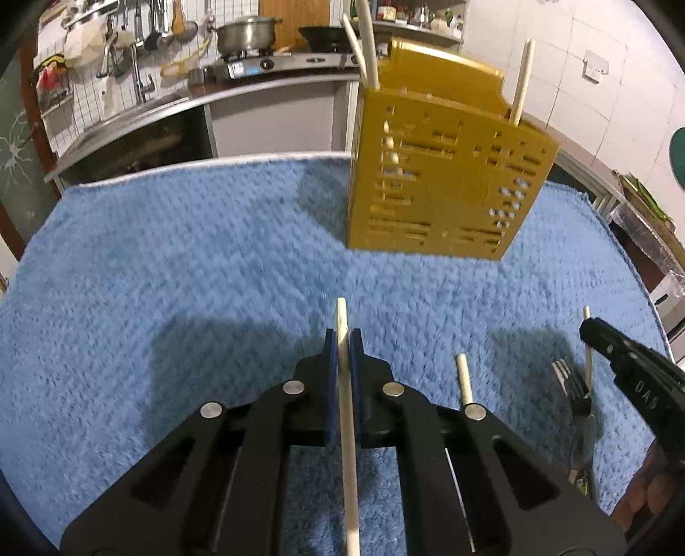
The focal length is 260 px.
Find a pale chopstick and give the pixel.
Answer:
[348,427]

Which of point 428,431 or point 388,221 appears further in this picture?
point 388,221

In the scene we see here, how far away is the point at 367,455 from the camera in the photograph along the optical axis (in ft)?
0.40

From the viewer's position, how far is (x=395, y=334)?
171 millimetres

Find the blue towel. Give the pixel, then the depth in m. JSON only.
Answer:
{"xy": [192, 256], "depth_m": 0.201}

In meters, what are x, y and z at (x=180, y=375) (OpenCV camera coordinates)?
(-0.104, 0.066, 0.138)

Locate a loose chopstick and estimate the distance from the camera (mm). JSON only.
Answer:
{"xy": [464, 380], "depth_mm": 148}

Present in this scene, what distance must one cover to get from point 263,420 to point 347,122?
1.23m

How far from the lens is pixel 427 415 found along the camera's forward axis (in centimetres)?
6.2

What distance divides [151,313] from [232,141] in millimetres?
903

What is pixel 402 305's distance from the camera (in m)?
0.19

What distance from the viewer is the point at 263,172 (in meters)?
0.29

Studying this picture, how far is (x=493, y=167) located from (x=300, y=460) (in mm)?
221

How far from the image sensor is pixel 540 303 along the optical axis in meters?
0.20

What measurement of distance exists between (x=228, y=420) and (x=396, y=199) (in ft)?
0.55

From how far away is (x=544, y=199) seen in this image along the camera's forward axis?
12.91 inches

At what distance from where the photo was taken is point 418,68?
0.16 metres

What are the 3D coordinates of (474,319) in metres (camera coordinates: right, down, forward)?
(0.100, 0.036, 0.182)

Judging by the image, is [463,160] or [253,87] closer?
[463,160]

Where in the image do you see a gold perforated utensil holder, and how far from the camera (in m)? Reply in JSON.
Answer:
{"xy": [441, 170], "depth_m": 0.161}

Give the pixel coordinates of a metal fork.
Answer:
(574, 385)

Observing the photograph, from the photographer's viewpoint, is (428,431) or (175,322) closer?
(428,431)
